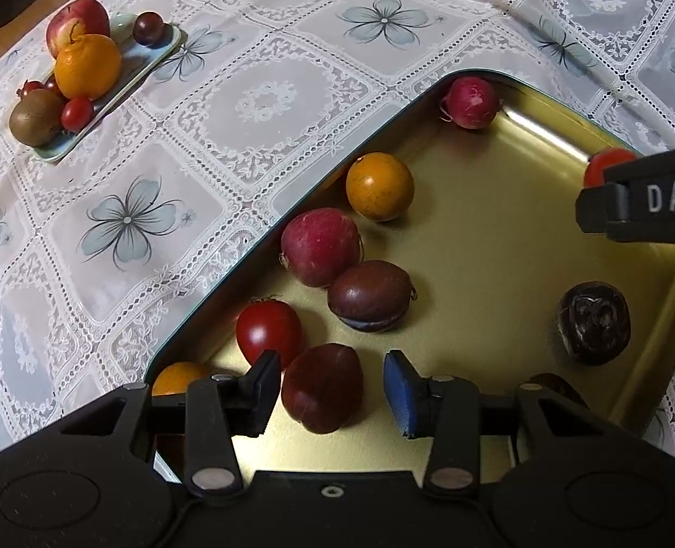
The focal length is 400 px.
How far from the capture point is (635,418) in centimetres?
15.6

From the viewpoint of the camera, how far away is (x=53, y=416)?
0.742 feet

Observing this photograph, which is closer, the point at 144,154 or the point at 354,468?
the point at 354,468

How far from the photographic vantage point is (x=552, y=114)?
23.1 cm

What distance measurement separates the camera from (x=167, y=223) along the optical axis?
25.6 cm

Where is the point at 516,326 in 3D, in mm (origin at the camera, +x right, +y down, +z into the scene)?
(99, 30, 209)

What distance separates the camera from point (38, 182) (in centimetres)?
28.6

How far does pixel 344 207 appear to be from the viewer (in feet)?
0.780

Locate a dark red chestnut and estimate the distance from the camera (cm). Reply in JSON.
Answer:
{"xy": [323, 387], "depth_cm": 17.6}

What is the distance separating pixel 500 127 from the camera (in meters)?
0.256

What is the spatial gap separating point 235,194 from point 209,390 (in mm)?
182

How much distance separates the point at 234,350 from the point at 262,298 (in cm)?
3.3

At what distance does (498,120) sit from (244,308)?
213mm

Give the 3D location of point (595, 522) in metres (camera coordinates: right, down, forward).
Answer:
(0.039, 0.038, 0.043)

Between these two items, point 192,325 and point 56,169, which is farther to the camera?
point 56,169

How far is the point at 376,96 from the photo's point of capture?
10.66 inches

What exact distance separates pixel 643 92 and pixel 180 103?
0.431 metres
